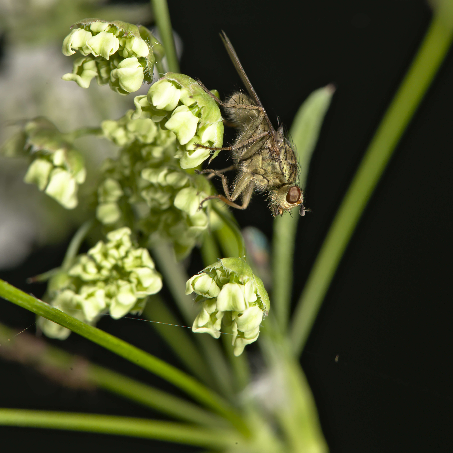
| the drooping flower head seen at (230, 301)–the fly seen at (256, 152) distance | 9 mm |
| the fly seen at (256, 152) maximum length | 10 mm |
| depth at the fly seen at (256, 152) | 36 mm |
